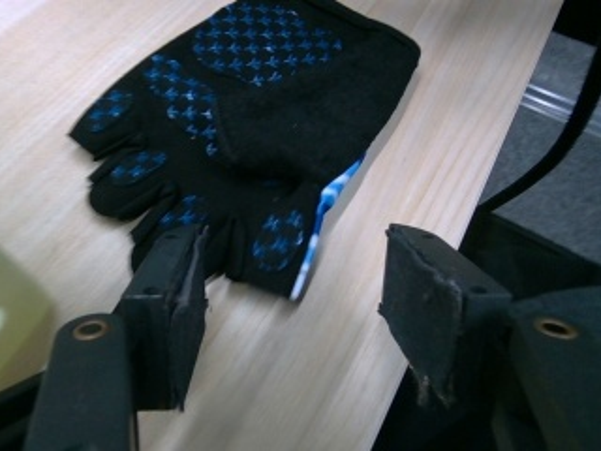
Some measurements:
Which of pixel x=267, y=25 and pixel x=363, y=341 is at the front, depth-wise?
pixel x=363, y=341
How far off is pixel x=74, y=294 from pixel x=267, y=25?
11.6cm
How big is the depth gap between pixel x=417, y=117 and pixel x=44, y=356?
5.6cm
Compute the norm of the vector from pixel x=333, y=341 to pixel x=44, y=356.
7.8cm
For this image, is pixel x=74, y=294 less than 7cm away from the camera?
nope
the depth at pixel x=348, y=250?
12.9cm
What's the z-distance of pixel x=333, y=341 from the camera?
11.6cm
